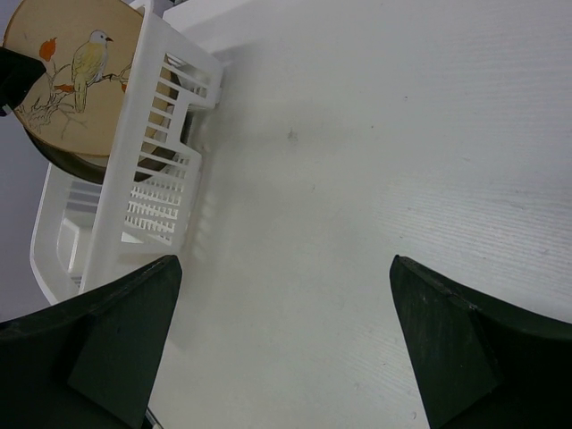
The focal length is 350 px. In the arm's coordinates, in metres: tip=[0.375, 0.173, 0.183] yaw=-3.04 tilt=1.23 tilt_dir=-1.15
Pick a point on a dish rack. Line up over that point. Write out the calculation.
Dish rack: pixel (98, 232)
Spot straight below the gripper: (438, 281)
Error right in the picture ≈ -0.332 m
Error up in the picture ≈ 0.064 m
Picture right, in the arm's axes = (cos(yaw), sin(yaw)) = (cos(-3.04), sin(-3.04)) = (-0.995, -0.101)
Picture up, in the arm's axes = (-sin(yaw), cos(yaw)) = (0.101, -0.995)
Move = error right × picture right + error up × picture up = -0.332 × (-0.995, -0.101) + 0.064 × (0.101, -0.995) = (0.337, -0.030) m
New position = tip + move = (0.375, 0.173) + (0.337, -0.030) = (0.712, 0.143) m
Distance to move = √(0.337² + (-0.030)²) = 0.338 m
Lined up before moving (within 0.02 m)? 0.338 ≥ 0.02, so no
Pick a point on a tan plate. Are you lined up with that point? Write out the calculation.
Tan plate: pixel (70, 109)
Spot straight below the gripper: (438, 281)
Error right in the picture ≈ -0.353 m
Error up in the picture ≈ 0.215 m
Picture right, in the arm's axes = (cos(yaw), sin(yaw)) = (cos(-3.04), sin(-3.04)) = (-0.995, -0.101)
Picture up, in the arm's axes = (-sin(yaw), cos(yaw)) = (0.101, -0.995)
Move = error right × picture right + error up × picture up = -0.353 × (-0.995, -0.101) + 0.215 × (0.101, -0.995) = (0.373, -0.178) m
New position = tip + move = (0.375, 0.173) + (0.373, -0.178) = (0.748, -0.005) m
Distance to move = √(0.373² + (-0.178)²) = 0.413 m
Lined up (within 0.02 m)? 0.413 ≥ 0.02, so no
